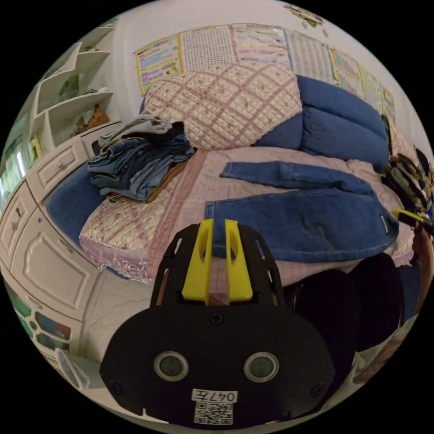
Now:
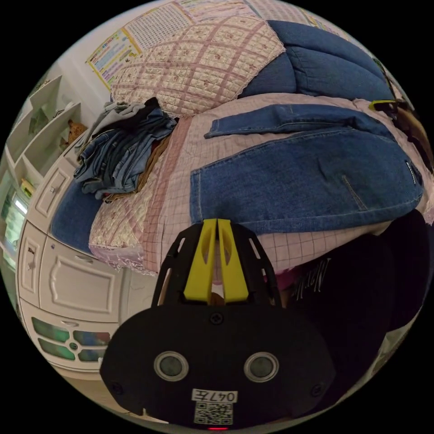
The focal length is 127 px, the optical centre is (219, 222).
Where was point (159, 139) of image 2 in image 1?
[176, 162]
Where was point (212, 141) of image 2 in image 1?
[224, 181]
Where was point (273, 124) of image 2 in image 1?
[275, 179]
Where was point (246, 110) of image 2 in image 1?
[255, 160]
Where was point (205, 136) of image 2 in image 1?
[220, 175]
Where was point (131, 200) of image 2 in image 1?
[140, 208]
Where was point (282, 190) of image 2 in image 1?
[274, 231]
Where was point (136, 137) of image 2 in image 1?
[160, 154]
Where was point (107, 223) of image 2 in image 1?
[109, 221]
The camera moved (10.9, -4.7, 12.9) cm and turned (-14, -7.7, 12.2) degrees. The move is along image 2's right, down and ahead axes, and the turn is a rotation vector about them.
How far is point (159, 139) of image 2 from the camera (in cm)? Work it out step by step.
Match in image 1: (176, 162)
Lens distortion: too large to triangulate
Estimated depth: about 96.6 cm
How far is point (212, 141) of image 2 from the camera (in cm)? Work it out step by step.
Match in image 1: (224, 181)
Lens distortion: too large to triangulate
Estimated depth: about 67.1 cm
